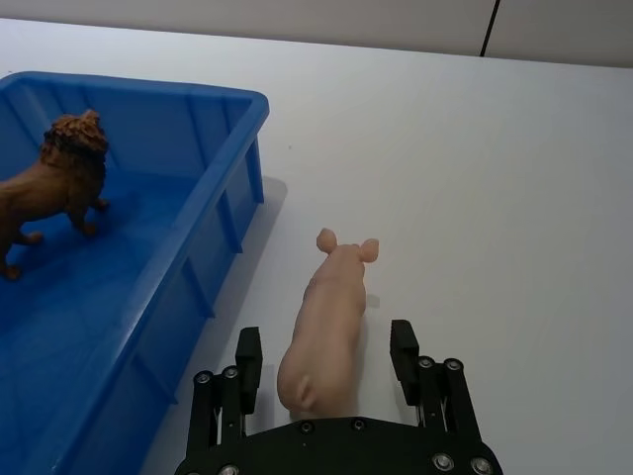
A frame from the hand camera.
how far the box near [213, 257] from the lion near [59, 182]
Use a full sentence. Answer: Between the box near [213, 257] and the lion near [59, 182], the distance is 3.9 inches.
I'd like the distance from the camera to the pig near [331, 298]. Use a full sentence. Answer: The distance between the lens and the pig near [331, 298] is 6.4 inches.
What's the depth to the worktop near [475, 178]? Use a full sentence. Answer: From the viewpoint of this photo, the worktop near [475, 178] is 11.6 inches away.
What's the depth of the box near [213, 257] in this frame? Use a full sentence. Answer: The box near [213, 257] sits 8.0 inches from the camera.
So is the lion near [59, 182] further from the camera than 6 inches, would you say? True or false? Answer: true
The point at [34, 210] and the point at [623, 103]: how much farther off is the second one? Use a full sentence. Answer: The point at [623, 103] sits deeper in the scene than the point at [34, 210], by 6.0 inches.
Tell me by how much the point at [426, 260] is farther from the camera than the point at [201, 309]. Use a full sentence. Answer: From the camera, the point at [426, 260] is more distant than the point at [201, 309] by 1.6 inches.
